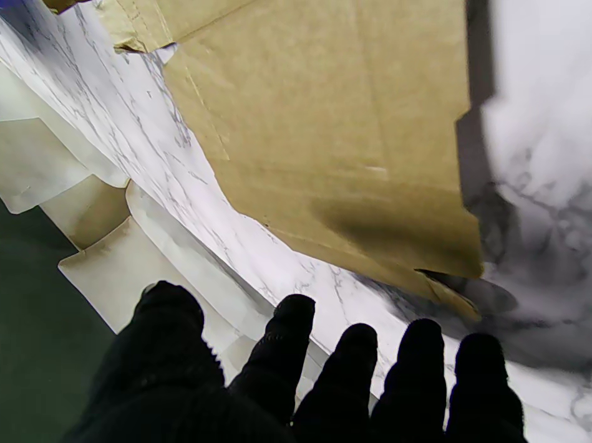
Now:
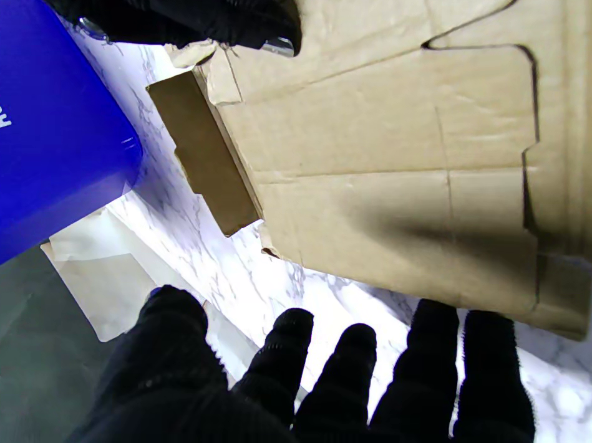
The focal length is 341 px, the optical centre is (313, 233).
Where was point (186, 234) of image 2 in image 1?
[67, 74]
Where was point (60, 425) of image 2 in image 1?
out of view
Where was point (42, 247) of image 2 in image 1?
out of view
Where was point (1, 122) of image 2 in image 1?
out of view
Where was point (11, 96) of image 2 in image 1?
out of view
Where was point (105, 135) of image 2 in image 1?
out of view
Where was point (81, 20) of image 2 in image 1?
out of view
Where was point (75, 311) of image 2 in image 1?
out of view
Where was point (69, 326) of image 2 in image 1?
out of view
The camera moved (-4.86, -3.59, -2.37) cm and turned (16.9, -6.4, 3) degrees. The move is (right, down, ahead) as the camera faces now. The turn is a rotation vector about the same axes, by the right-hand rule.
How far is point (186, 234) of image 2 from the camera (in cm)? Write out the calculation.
Same point in image 1: (67, 74)
Lens distortion: small
Corrected for the turn = (67, 74) rotated by (-16.9, 6.4, -3) degrees = (132, 201)
Parallax in x = 132 - 186 = -54 px
Pixels from centre = 132 - 313 = -181 px
Depth = (focal length * move right - pixels from centre * move ahead) / parallax = (341 * (-4.86) - (-181) * (-2.37)) / (-54) = (-1657.26 - 428.97) / (-54) = -2086.23 / (-54) = 38.6 cm
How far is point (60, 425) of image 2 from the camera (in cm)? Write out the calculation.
Same point in image 1: out of view, so can't triangulate
Estimated depth ~ 53.9 cm
